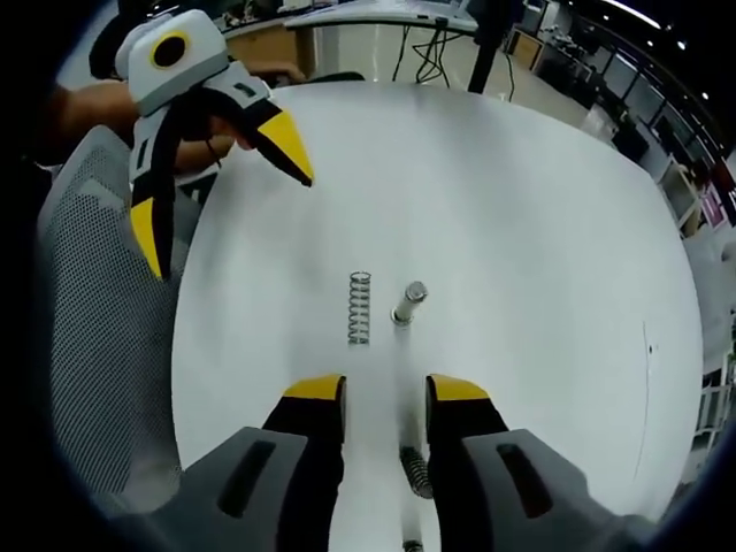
Query: Is it the case that point column 284, row 331 is closer to the camera than point column 353, row 190? Write 1 for yes and 0 for no.
Result: 1
Query: Is it the case that point column 404, row 174 is closer to the camera than point column 199, row 298? Write 1 for yes and 0 for no.
Result: 0
Query: Is it the case that point column 398, row 407 is closer to the camera than point column 426, row 204? Write 1 for yes and 0 for no.
Result: 1
Query: what is distance of point column 367, row 224 to the camera
I need it in centimeters. Roughly is fine.
Result: 21
Query: For the log: distance between point column 367, row 224 and point column 426, row 204 (centimeters)? Roughly is fine.
Result: 6
